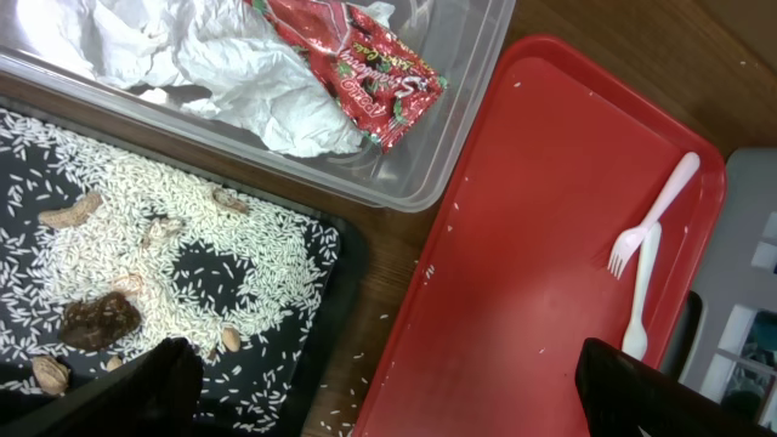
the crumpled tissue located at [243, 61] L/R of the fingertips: Left
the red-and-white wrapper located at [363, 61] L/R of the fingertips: Left
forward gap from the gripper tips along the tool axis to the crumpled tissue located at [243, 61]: 17 centimetres
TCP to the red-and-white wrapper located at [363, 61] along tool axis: 18 centimetres
